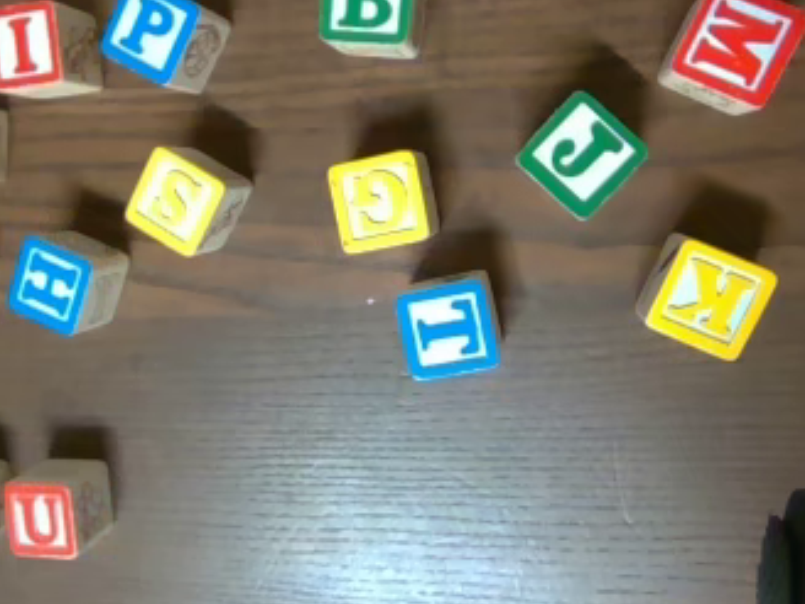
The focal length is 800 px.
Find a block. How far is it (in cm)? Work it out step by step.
Location: (187, 205)
Edge pixels: (144, 177), (233, 228)
Size in the image = √((233 - 144)² + (228 - 177)²) = 103 px
True size ≈ 3.7 cm
Distance from the camera = focal length × true size / size in the image = 800 × 3.7 / 103 = 28.7 cm
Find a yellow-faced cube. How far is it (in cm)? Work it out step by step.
Location: (710, 290)
Edge pixels: (652, 275), (758, 320)
Size in the image = √((758 - 652)² + (320 - 275)²) = 115 px
True size ≈ 3.4 cm
Distance from the camera = focal length × true size / size in the image = 800 × 3.4 / 115 = 23.7 cm
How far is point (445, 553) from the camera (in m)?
0.31
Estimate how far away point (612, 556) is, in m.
0.29
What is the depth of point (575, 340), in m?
0.29
